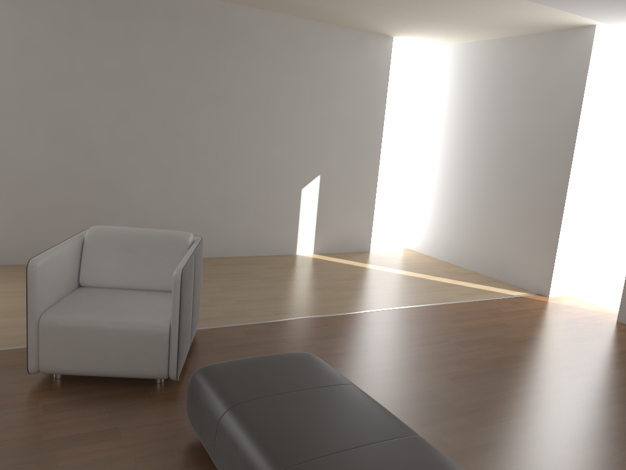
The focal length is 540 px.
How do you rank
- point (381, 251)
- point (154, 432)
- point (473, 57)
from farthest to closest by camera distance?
1. point (381, 251)
2. point (473, 57)
3. point (154, 432)

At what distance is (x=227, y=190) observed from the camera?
575 cm

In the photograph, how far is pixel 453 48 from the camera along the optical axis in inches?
256

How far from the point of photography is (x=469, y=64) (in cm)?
628

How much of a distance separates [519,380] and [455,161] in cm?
362

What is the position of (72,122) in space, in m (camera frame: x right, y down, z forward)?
(-2.17, -1.01, 4.89)

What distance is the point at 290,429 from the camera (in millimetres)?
1937

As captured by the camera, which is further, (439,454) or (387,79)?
(387,79)

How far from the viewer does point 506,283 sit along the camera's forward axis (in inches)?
230

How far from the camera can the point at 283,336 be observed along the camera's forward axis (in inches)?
147

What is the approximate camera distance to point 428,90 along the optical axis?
22.6 feet

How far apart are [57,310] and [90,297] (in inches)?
11.0

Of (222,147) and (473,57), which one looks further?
(473,57)

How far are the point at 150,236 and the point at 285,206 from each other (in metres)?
2.88

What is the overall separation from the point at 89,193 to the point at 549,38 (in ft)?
15.4

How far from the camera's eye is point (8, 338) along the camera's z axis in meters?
3.32

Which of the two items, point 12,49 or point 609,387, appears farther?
point 12,49

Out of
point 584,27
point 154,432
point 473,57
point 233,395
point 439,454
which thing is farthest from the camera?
point 473,57

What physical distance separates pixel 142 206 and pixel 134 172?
343 millimetres

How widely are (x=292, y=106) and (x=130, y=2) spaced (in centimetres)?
188

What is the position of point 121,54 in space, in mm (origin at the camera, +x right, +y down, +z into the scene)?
(-1759, -1658, 4975)

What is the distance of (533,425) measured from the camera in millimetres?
2837

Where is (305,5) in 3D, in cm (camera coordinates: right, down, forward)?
(-7, -220, 521)
